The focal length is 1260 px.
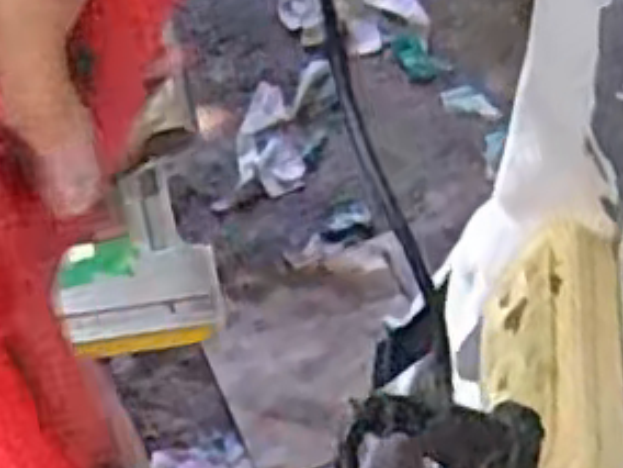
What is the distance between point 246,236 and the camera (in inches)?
63.93

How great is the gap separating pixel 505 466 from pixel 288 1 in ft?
4.674

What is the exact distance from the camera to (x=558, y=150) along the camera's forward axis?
46.0cm

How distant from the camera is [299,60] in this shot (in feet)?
5.709

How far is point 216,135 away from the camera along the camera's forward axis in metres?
1.676

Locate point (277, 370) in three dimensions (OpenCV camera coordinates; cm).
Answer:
(-4.3, 16.2, 151.5)

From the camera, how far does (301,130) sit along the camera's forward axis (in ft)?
5.588

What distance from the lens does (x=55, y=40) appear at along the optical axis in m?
0.344

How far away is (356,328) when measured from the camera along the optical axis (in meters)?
1.550

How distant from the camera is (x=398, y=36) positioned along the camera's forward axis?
1.824m

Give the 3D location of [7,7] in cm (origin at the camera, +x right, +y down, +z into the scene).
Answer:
(-8.5, -6.3, 34.5)

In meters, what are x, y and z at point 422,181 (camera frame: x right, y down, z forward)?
(0.145, -0.071, 1.689)

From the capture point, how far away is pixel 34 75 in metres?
0.345
